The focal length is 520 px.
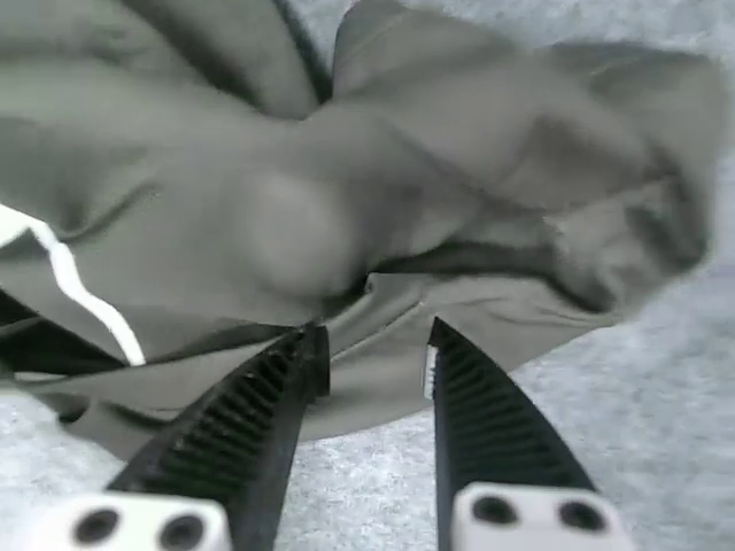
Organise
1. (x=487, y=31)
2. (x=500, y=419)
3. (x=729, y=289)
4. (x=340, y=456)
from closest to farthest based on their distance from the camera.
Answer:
(x=500, y=419) → (x=487, y=31) → (x=729, y=289) → (x=340, y=456)

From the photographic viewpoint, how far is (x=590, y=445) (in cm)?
19.8

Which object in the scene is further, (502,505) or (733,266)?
(733,266)

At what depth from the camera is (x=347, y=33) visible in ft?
0.460

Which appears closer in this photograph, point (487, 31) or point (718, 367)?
point (487, 31)

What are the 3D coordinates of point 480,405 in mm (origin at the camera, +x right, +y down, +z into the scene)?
(23, 26, 101)

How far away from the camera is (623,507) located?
8.23 inches

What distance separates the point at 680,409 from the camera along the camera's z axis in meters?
0.187

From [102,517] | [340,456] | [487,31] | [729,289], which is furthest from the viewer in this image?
[340,456]

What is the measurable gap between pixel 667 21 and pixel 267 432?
0.462 ft

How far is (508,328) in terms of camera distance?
164mm

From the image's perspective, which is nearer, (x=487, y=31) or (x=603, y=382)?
(x=487, y=31)

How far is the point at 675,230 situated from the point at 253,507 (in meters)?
0.137

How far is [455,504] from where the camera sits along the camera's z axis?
0.077 meters

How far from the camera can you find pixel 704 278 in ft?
0.540

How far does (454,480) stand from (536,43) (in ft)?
0.374

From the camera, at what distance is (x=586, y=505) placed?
0.251 ft

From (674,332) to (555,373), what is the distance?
4.0 centimetres

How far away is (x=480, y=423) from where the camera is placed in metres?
0.096

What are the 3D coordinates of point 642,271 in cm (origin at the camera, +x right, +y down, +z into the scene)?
(8.4, 0.1, 15.7)

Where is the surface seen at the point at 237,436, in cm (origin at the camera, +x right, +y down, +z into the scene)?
(-2.2, 3.0, 9.4)

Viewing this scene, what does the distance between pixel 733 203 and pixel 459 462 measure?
0.122m

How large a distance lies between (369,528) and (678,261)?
16.1 centimetres
